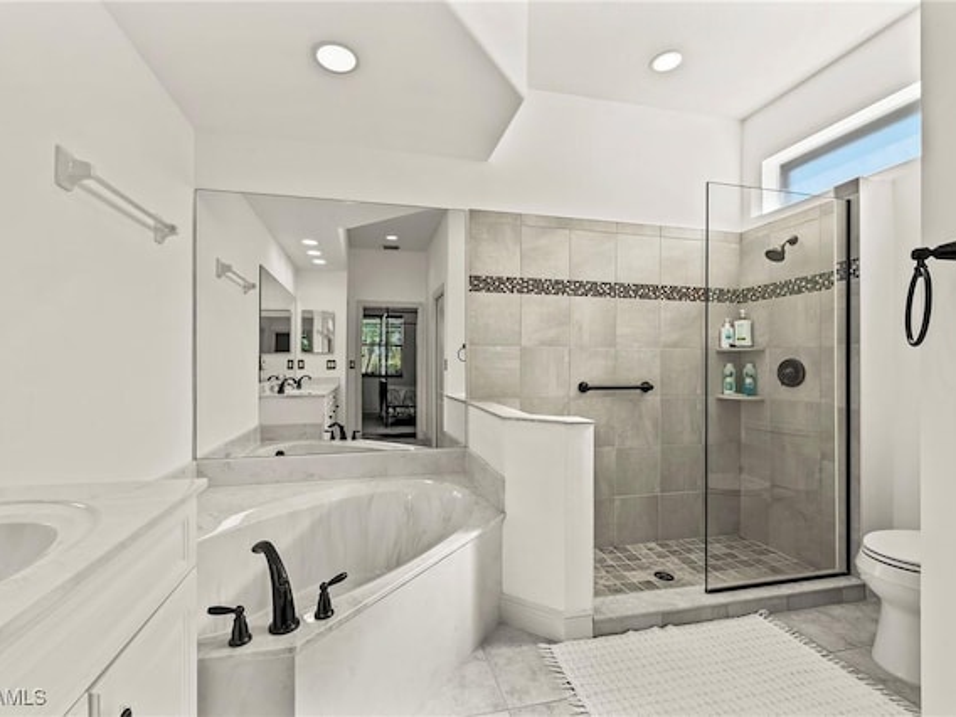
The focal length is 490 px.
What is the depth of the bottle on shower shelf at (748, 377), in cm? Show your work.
Endpoints: (749, 362), (749, 396)
True size ≈ 18.2 cm
Size in the image = 396 − 362 = 34 px
Depth = focal length × true size / size in the image = 490 × 18.2 / 34 = 262.3 cm
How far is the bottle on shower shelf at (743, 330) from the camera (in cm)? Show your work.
Endpoints: (742, 308), (743, 348)
True size ≈ 21.0 cm
Size in the image = √((743 − 742)² + (348 − 308)²) = 40 px
Depth = focal length × true size / size in the image = 490 × 21.0 / 40 = 257.2 cm
